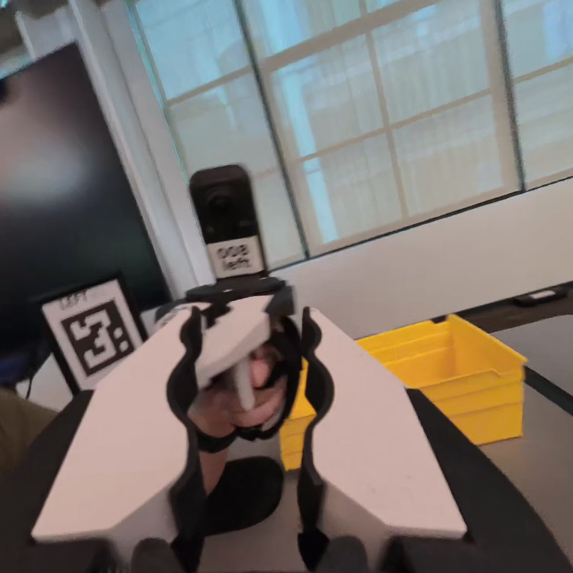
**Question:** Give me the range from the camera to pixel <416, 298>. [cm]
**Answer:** Somewhere near 297.7 centimetres.

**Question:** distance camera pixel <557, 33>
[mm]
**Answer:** About 2802 millimetres.

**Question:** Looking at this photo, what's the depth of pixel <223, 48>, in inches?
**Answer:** Estimated at 112.9 inches.

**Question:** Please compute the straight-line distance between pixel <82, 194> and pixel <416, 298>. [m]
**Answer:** Approximately 2.368 metres.

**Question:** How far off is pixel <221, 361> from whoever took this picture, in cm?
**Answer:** Roughly 16.5 centimetres from the viewpoint.

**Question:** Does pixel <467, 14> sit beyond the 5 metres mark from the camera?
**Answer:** no

